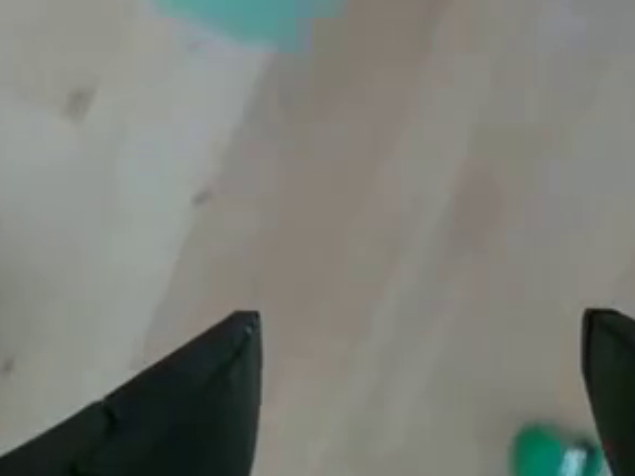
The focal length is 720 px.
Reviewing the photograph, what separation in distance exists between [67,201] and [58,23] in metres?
0.06

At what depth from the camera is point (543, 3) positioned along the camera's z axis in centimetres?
23.4

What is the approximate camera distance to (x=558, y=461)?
0.746 ft

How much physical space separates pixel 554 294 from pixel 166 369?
0.18m

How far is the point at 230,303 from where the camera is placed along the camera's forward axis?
9.45 inches

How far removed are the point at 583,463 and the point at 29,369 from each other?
0.18 m

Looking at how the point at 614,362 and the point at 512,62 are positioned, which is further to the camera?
the point at 512,62

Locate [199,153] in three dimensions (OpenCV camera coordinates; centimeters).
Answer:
(-3.9, -2.8, 23.7)

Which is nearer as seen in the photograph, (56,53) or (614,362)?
(614,362)

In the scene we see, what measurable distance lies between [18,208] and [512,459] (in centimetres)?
18.5

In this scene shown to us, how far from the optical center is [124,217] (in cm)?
23.8

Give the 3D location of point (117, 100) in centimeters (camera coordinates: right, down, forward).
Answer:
(-6.5, -4.5, 23.6)

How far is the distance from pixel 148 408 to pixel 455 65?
0.19m

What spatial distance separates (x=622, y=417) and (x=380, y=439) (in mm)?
158

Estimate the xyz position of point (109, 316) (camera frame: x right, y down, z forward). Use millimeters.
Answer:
(-68, 26, 240)

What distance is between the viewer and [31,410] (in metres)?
0.24

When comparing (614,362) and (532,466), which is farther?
(532,466)

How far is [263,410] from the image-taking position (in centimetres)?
24.2

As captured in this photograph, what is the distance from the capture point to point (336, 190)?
238mm

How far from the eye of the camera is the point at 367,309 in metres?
0.24

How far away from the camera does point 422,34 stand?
0.23 m
